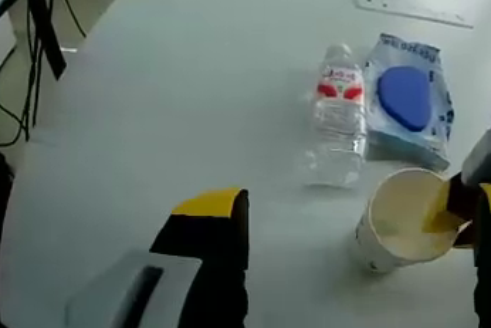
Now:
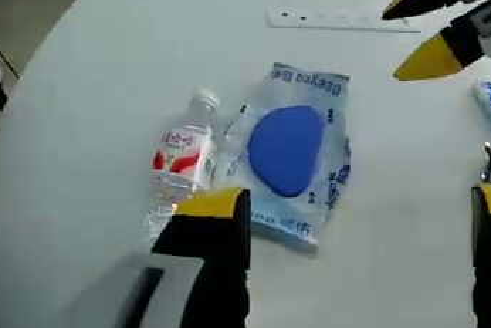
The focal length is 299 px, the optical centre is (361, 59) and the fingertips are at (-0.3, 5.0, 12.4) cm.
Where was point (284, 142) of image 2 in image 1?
[404, 91]
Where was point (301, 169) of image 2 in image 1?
[422, 111]
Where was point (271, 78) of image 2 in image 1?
[382, 44]
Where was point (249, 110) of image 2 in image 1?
[371, 66]
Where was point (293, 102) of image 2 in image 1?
[402, 63]
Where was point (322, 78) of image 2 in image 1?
[421, 48]
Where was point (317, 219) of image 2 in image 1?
[441, 146]
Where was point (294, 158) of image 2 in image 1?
[414, 102]
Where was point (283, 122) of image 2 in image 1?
[399, 77]
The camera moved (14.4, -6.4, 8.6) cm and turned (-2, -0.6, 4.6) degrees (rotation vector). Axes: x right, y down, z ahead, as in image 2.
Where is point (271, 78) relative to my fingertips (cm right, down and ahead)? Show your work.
In image 1: (382, 44)
Lens distortion: small
Corrected for the turn = (382, 44) rotated by (2, 0.6, -4.6) degrees = (384, 32)
Disparity in x = 384 - 271 = 113 px
Pixels from centre = 384 - 361 = 23 px
Depth = (focal length · move right - pixels from centre · move ahead) / disparity = (299 · 14.4 - 23 · 8.6) / 113 = (4305.6 - 197.8) / 113 = 4107.8 / 113 = 36.4 cm
Right of the camera ≈ -11.3 cm
Down from the camera ≈ 2.4 cm
Offset = (right, down, depth) - fingertips = (-11.3, 2.4, 36.4) - (-0.3, 5.0, 12.4) = (-11.0, -2.6, 24.0) cm
Between the fingers? no
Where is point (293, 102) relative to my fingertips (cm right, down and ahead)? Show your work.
In image 1: (402, 63)
Lens distortion: small
Corrected for the turn = (402, 63) rotated by (2, 0.6, -4.6) degrees = (405, 49)
Disparity in x = 405 - 293 = 112 px
Pixels from centre = 405 - 361 = 44 px
Depth = (focal length · move right - pixels from centre · move ahead) / disparity = (299 · 14.4 - 44 · 8.6) / 112 = (4305.6 - 378.4) / 112 = 3927.2 / 112 = 35.1 cm
Right of the camera ≈ -8.2 cm
Down from the camera ≈ 5.2 cm
Offset = (right, down, depth) - fingertips = (-8.2, 5.2, 35.1) - (-0.3, 5.0, 12.4) = (-7.9, 0.2, 22.7) cm
Between the fingers? no
